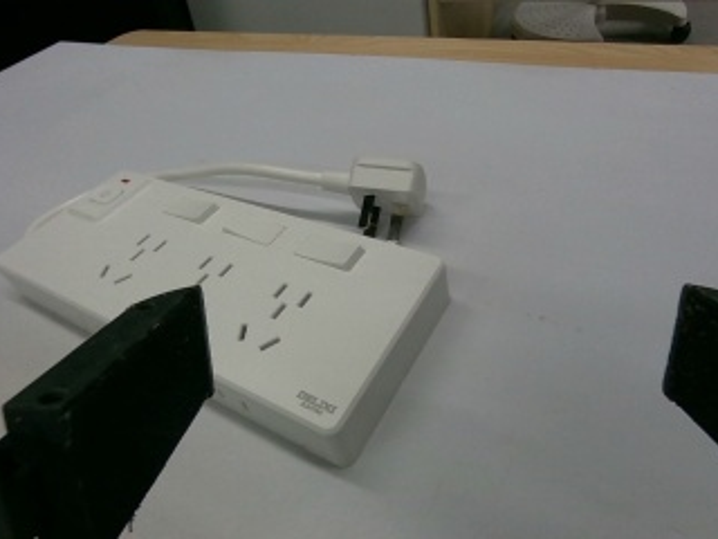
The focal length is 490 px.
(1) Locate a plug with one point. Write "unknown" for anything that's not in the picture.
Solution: column 389, row 187
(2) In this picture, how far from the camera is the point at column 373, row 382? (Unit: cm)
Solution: Maybe 16.8 centimeters.
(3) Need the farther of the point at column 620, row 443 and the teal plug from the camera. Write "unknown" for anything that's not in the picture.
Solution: unknown
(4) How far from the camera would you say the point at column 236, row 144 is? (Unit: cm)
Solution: Roughly 34.7 centimeters.
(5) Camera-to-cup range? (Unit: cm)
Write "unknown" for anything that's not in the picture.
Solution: unknown
